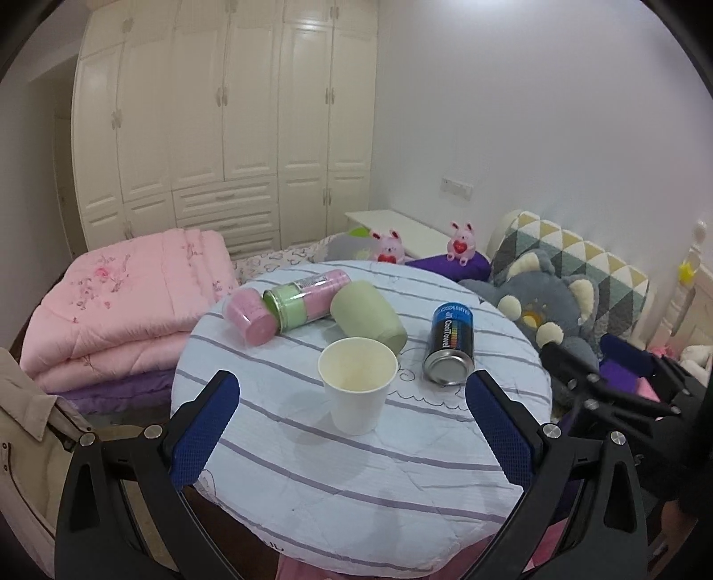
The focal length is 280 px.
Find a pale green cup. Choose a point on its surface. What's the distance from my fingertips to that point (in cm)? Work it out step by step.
Where the fingertips would meet: at (350, 365), depth ≈ 13.1 cm
Pale green cup: at (370, 319), depth ≈ 35.3 cm
Ahead = object depth − fingertip depth = 35.3 − 13.1 = 22.2 cm
Right of the fingertips ≈ 2.5 cm
Down from the fingertips ≈ -0.2 cm
Total distance = √(ahead² + right² + down²) = √(22.2² + 2.5² + (-0.2)²) = 22.3 cm
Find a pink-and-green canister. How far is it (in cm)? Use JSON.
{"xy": [307, 299], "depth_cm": 39.6}
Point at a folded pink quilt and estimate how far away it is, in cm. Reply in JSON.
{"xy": [124, 304], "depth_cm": 68.0}
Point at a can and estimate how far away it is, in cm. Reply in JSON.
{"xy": [450, 344], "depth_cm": 31.1}
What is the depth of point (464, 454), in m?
0.24
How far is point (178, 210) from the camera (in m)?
1.60
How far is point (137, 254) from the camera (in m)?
0.99
